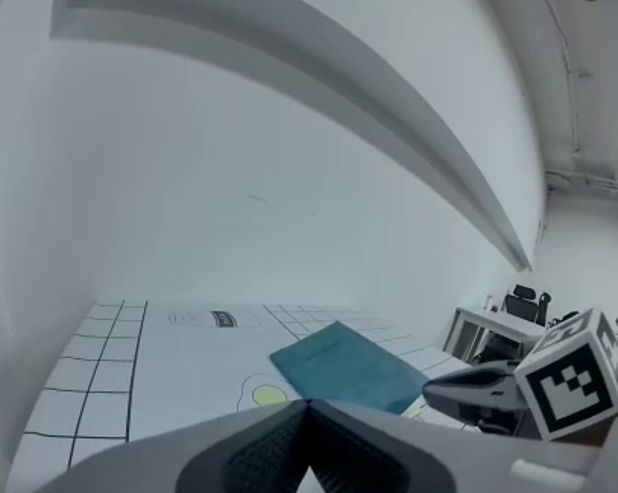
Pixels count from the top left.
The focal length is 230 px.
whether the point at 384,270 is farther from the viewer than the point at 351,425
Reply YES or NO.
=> YES
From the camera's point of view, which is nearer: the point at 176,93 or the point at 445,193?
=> the point at 176,93
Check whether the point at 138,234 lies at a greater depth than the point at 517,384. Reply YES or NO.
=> YES
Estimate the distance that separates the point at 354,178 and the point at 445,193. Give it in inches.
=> 23.6 inches
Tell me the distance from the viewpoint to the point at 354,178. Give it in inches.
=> 28.3 inches
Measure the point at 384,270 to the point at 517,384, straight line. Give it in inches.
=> 28.9 inches
